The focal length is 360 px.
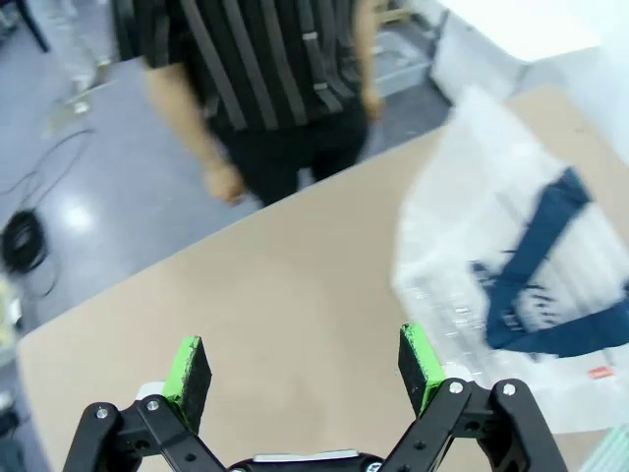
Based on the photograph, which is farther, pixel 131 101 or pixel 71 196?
pixel 131 101

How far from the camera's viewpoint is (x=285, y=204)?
1.710 ft

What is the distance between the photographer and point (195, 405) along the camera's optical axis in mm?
111

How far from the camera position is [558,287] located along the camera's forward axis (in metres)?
0.264

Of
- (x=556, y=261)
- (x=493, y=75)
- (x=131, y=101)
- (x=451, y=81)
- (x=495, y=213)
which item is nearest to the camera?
(x=556, y=261)

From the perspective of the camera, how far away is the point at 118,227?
61.95 inches

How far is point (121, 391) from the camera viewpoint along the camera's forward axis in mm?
402

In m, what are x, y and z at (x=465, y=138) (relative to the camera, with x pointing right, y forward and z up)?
(0.142, 0.307, 0.097)

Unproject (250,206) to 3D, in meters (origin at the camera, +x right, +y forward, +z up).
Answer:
(-0.293, 1.611, 0.156)

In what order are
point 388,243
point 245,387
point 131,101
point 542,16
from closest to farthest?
1. point 245,387
2. point 388,243
3. point 542,16
4. point 131,101

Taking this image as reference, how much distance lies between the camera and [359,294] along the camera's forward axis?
0.463m

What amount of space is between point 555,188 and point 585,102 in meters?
1.259

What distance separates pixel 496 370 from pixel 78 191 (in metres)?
2.070

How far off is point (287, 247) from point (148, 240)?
4.180 feet

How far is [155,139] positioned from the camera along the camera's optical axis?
1.811 meters

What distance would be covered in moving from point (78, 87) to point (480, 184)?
9.162ft

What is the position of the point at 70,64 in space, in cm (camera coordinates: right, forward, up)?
(-165.6, 180.4, 120.0)

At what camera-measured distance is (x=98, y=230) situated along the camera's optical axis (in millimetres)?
1571

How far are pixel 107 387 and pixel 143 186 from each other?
4.859ft

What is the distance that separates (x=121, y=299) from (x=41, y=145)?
7.350ft

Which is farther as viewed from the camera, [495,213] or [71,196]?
[71,196]

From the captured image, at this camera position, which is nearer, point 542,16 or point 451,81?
point 542,16

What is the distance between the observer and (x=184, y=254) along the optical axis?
1.608 ft
